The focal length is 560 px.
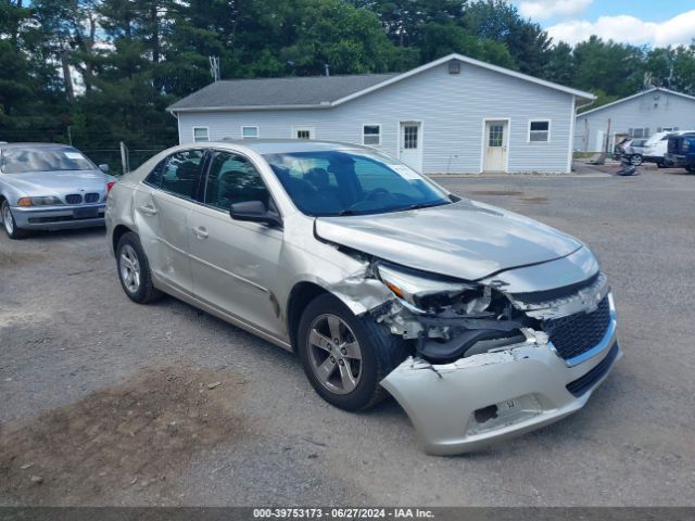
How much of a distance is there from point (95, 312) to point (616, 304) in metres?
5.17

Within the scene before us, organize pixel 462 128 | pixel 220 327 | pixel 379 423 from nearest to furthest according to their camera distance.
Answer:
pixel 379 423, pixel 220 327, pixel 462 128

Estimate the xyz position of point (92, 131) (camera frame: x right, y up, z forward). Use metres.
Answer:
(-14.10, 7.13, 31.08)

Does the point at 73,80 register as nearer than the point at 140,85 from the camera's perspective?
No

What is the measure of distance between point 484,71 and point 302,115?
8.24 metres

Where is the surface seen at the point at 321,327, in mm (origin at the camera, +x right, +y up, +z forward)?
(-161, -420, 3531)

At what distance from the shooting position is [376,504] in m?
2.70

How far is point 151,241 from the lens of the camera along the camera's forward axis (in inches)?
205

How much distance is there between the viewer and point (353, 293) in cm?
322

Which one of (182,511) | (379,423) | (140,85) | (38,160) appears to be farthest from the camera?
(140,85)

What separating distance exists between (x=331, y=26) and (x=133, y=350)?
134 ft

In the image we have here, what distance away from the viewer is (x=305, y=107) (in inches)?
990

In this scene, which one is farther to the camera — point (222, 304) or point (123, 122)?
point (123, 122)

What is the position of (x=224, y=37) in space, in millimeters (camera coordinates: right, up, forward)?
(-9129, 16529, 41562)

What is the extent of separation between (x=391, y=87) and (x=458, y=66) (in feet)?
9.79

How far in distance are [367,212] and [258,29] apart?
4255cm

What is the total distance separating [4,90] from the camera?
26.6m

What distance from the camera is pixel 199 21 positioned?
131 ft

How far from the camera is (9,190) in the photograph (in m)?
9.03

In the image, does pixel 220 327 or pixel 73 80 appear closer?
pixel 220 327

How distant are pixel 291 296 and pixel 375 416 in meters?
0.93

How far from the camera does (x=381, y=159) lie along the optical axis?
5000 millimetres

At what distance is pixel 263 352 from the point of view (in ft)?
14.7
